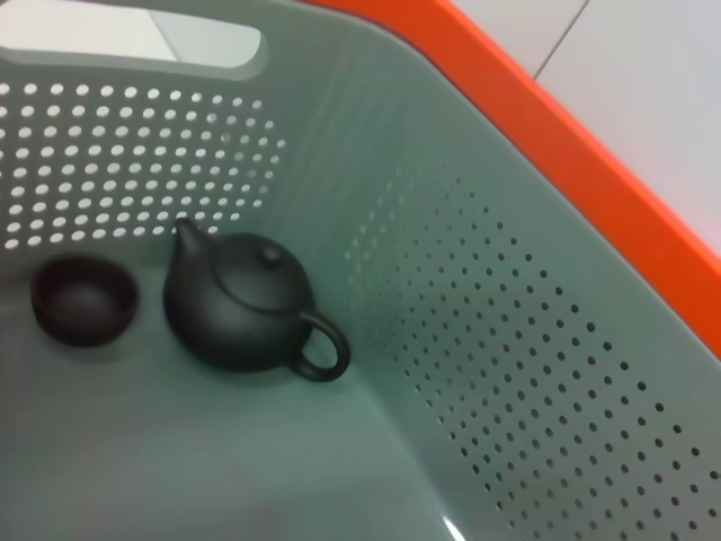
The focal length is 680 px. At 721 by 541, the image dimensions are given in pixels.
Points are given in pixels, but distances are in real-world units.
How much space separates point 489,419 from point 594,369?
6.7 cm

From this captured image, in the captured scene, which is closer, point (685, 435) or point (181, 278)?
point (685, 435)

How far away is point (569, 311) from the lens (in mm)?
294

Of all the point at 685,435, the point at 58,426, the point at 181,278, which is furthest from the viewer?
the point at 181,278

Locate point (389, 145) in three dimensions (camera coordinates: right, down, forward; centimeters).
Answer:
(1.2, -6.8, 36.2)

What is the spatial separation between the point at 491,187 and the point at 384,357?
0.408 ft

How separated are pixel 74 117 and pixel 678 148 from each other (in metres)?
0.249

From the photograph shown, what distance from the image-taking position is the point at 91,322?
0.324 m

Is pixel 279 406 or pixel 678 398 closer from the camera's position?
pixel 678 398

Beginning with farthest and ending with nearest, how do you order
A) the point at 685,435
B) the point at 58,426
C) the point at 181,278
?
the point at 181,278 > the point at 58,426 > the point at 685,435

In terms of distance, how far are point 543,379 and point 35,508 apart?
0.724 ft

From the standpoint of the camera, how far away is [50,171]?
1.002ft

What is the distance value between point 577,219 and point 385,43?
5.05 inches

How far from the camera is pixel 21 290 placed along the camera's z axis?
34.2 cm

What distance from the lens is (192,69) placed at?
12.33 inches

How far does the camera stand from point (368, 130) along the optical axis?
365mm

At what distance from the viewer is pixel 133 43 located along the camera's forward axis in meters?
0.552

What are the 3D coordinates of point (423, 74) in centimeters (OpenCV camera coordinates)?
(2.7, -9.7, 33.1)

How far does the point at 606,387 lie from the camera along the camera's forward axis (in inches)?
11.23

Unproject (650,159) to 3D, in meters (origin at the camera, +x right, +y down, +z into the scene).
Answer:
(0.116, -0.047, 0.282)

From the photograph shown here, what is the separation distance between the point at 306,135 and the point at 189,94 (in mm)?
76

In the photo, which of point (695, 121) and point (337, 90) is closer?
point (695, 121)

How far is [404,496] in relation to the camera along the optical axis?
0.362 metres
